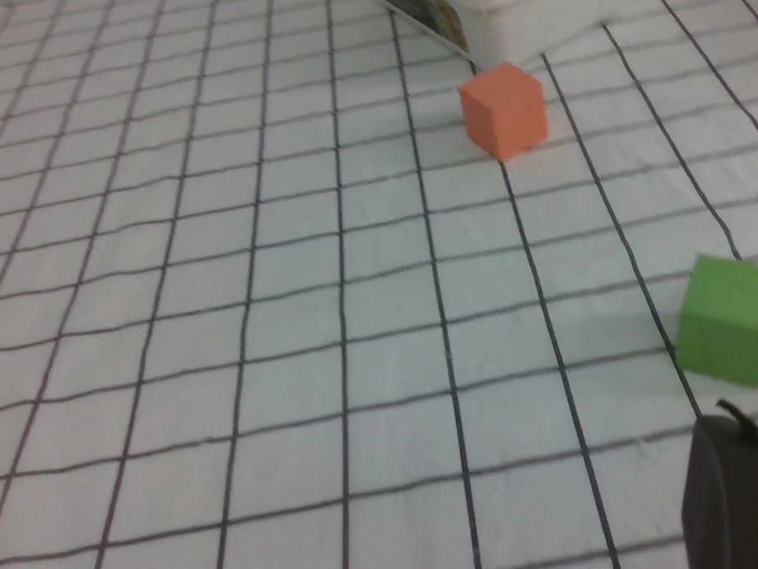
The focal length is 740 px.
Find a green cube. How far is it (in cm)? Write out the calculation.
Position in the image: (727, 318)
Edges: (716, 377), (739, 261)
Apparent size = √((739 - 716)² + (377 - 261)²) = 118 px
Actual size ≈ 5.0 cm
Distance = focal length × actual size / apparent size = 740 × 5.0 / 118 = 31.4 cm
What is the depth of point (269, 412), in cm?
33.4
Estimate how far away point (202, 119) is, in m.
0.533
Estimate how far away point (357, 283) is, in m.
0.388
